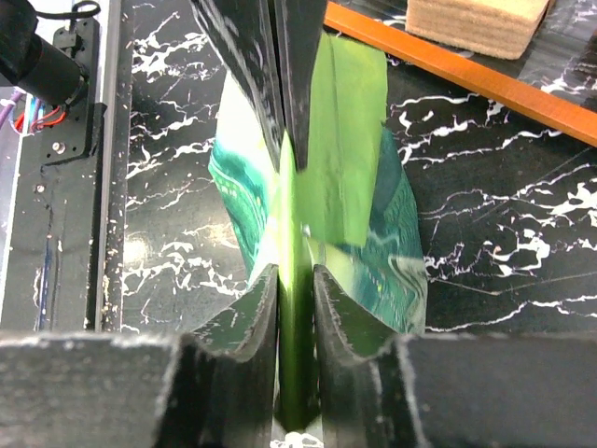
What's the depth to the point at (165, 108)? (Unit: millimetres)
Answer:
416 mm
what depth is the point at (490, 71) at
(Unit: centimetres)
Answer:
29.5 cm
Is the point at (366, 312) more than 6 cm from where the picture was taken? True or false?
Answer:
true
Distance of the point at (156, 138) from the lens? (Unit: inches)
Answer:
16.2 in
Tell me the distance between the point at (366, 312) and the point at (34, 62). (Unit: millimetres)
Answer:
477 mm
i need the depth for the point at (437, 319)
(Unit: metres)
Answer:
0.288 m
